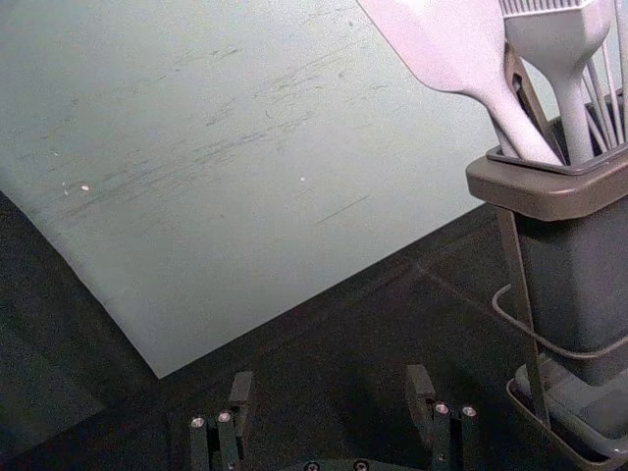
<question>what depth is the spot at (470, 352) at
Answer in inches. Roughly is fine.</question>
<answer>12 inches</answer>
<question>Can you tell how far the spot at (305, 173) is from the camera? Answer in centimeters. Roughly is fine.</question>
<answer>70 centimeters</answer>
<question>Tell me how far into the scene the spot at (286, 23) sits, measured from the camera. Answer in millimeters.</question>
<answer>612 millimeters</answer>
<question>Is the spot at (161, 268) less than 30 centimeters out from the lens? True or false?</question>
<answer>false</answer>
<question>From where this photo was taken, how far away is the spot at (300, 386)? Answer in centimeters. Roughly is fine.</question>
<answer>33 centimeters</answer>
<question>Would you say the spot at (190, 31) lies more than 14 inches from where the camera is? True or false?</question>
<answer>true</answer>
